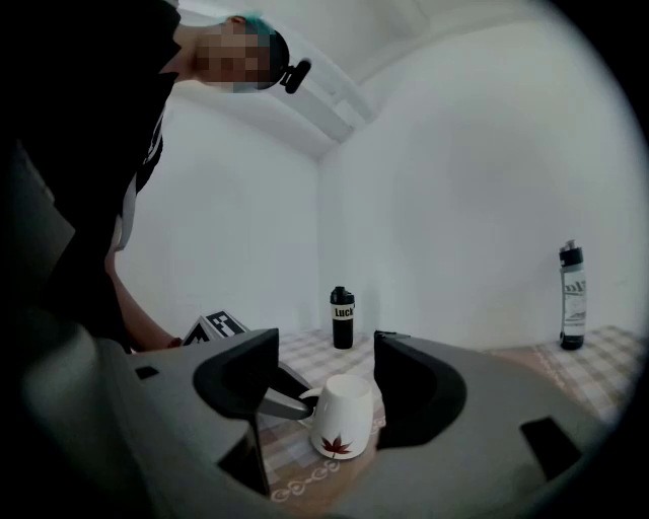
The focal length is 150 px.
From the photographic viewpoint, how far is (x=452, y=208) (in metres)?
0.40

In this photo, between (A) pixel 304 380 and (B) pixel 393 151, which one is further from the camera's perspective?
(B) pixel 393 151

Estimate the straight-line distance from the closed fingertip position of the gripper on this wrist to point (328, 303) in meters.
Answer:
0.69

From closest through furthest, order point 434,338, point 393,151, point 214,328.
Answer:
point 214,328 → point 434,338 → point 393,151

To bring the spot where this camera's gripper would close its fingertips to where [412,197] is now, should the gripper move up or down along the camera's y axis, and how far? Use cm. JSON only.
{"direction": "up", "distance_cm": 27.7}

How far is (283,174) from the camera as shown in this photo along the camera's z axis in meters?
0.80

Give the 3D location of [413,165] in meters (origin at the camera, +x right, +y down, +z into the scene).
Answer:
(0.348, -0.362, 0.507)

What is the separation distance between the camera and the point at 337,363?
1.239 ft

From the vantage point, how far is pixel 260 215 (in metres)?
0.68

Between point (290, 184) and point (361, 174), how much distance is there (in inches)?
15.71

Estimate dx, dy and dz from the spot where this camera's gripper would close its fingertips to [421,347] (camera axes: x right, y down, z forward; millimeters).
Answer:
(51, -11, -49)

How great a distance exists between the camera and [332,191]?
0.84 meters

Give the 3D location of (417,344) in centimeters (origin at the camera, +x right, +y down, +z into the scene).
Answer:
(4.4, 4.3, 6.1)

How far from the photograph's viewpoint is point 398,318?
1.659ft

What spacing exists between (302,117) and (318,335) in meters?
1.18

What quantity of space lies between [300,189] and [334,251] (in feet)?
1.42

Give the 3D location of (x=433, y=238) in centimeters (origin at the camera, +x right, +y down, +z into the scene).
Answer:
(36.0, -5.9, 44.8)

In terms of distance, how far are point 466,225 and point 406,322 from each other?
38.4 cm

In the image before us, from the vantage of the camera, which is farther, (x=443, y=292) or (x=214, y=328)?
(x=443, y=292)

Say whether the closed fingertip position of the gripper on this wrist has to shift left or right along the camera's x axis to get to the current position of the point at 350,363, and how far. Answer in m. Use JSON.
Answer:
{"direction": "right", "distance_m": 0.074}

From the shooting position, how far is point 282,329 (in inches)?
26.04

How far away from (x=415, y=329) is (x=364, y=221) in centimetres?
48.0

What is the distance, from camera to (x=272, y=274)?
0.68m

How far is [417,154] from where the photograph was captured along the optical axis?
0.49 metres

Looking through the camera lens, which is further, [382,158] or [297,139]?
[297,139]

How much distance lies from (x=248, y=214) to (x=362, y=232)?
523 mm

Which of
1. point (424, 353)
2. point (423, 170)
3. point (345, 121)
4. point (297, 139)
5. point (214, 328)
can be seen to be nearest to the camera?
point (424, 353)
